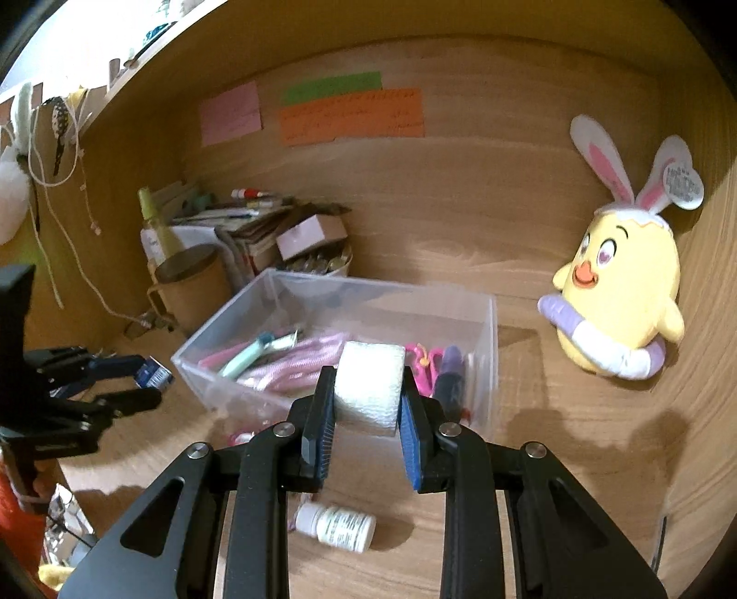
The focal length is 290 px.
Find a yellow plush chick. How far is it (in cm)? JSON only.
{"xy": [597, 325], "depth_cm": 18.8}
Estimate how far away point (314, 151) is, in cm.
35.3
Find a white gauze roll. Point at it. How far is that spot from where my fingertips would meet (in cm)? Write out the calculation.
Where the fingertips would meet: pixel (364, 385), depth ≈ 12.9 cm
White gauze roll: pixel (369, 369), depth ≈ 10.2 cm
Ahead = object depth - fingertip depth = 10.2 - 12.9 = -2.7 cm
Right of the fingertips ≈ 0.1 cm
Down from the fingertips ≈ -1.4 cm
Total distance = sqrt(ahead^2 + right^2 + down^2) = sqrt((-2.7)^2 + 0.1^2 + (-1.4)^2) = 3.0 cm
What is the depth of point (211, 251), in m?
0.30
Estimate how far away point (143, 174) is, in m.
0.37
